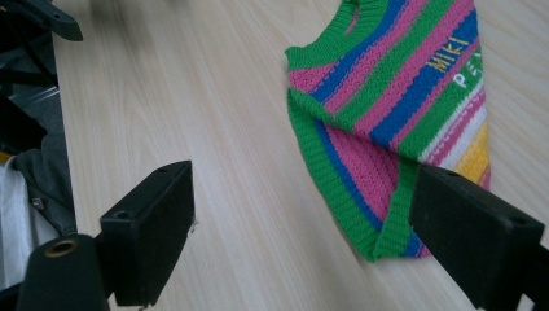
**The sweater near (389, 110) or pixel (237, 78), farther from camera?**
pixel (237, 78)

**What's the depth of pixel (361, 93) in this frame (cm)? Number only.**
20.8

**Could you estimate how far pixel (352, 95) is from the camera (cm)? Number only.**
20.7

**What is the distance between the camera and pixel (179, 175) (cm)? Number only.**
8.4

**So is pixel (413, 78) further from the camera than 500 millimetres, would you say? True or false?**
False.

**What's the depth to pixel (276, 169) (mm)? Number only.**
211

